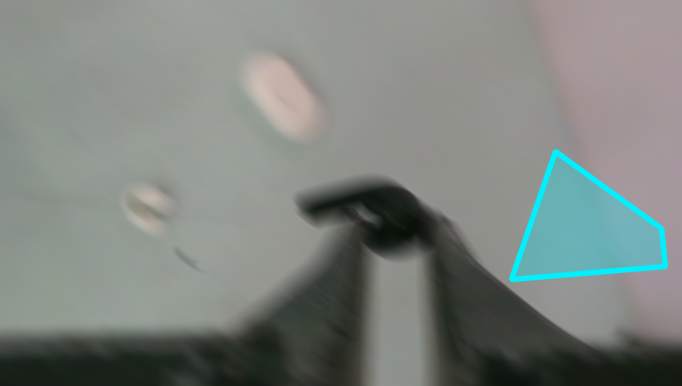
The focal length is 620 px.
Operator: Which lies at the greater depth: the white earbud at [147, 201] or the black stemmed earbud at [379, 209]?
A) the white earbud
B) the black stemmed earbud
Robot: A)
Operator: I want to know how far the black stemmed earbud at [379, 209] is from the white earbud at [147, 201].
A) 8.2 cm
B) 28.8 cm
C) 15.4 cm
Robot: B)
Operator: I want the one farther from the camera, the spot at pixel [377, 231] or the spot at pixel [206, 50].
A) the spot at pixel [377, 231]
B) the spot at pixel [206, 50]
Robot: B)
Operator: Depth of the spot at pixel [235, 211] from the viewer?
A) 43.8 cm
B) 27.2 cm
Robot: A)
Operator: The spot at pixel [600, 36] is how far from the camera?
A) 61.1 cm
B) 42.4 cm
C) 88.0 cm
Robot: A)
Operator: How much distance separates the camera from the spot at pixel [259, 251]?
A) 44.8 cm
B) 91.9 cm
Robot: A)
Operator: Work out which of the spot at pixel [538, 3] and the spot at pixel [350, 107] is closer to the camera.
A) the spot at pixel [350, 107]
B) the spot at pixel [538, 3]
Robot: A)
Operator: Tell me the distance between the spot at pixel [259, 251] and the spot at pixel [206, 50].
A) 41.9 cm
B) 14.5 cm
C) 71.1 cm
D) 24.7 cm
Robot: B)
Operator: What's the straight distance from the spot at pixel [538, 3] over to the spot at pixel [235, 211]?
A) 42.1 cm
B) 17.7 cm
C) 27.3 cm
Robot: A)
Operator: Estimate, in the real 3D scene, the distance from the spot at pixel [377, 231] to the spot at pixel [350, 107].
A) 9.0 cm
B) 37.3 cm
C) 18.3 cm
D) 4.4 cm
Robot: B)
